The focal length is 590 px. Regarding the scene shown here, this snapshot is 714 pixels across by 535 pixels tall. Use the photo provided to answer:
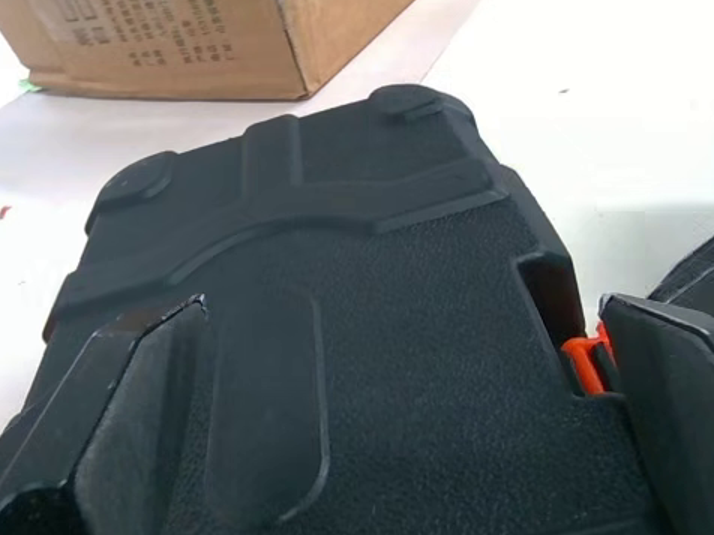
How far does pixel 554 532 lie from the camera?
0.08 metres

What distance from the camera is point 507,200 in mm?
136

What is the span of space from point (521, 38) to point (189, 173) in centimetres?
23.8

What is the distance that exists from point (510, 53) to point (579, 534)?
29.7 centimetres

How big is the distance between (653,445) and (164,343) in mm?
70

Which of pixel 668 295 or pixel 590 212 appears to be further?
pixel 590 212

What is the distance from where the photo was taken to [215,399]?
4.36 inches

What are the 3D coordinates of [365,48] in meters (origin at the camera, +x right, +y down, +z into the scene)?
(0.006, -0.139, 0.382)

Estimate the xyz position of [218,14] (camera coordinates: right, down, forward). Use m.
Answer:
(-0.078, -0.142, 0.337)

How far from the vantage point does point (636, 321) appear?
8.8cm

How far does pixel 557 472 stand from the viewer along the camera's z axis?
88mm

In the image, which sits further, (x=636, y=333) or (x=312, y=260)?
(x=312, y=260)

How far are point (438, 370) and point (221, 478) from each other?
4.1cm

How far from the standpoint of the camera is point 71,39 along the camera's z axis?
40.7cm

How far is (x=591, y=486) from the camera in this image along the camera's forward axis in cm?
8.6

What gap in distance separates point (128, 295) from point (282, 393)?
48 mm

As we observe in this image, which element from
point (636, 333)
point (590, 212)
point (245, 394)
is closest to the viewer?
point (636, 333)

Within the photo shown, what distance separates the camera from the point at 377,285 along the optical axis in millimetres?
125

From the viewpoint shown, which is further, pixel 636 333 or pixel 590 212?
pixel 590 212

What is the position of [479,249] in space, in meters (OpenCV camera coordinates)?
(0.026, -0.004, 0.126)

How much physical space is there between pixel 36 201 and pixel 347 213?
10.62 inches

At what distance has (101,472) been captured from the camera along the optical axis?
6.3 cm

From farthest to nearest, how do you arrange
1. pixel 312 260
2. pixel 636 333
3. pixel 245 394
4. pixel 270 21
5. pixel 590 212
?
pixel 270 21, pixel 590 212, pixel 312 260, pixel 245 394, pixel 636 333
